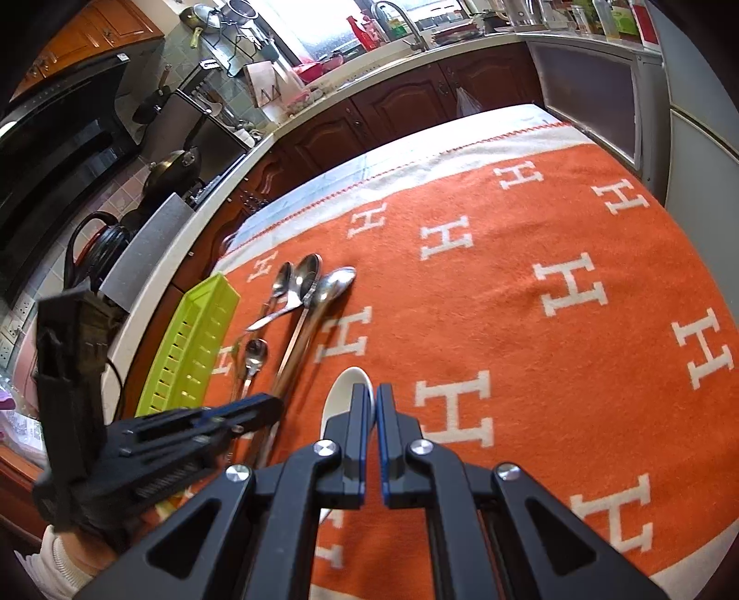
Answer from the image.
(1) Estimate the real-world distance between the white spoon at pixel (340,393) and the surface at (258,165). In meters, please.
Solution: 0.987
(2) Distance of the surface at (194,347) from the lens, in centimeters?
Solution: 28.3
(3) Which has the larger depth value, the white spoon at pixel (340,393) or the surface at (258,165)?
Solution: surface at (258,165)
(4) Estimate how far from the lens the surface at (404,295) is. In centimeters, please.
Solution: 21.7
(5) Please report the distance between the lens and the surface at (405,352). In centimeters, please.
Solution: 18.8
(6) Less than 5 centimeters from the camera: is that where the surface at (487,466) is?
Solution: Nope
